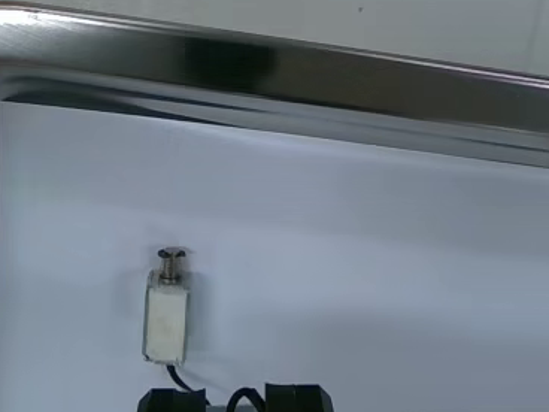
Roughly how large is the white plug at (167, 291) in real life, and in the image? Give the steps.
Physical span ≈ 2.8 cm
Opposite edges: (163, 364), (170, 248)
Span in the image = √((170 − 163)² + (364 − 248)²) = 116 px
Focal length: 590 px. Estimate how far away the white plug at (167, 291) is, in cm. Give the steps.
Depth = focal length × physical span / span in the image = 590 × 2.8 / 116 = 14.2 cm
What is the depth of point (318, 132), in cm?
14.4
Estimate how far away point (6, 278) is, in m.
0.151
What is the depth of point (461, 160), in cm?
14.9
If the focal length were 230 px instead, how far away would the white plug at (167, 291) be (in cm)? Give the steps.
Depth = focal length × physical span / span in the image = 230 × 2.8 / 116 = 5.6 cm
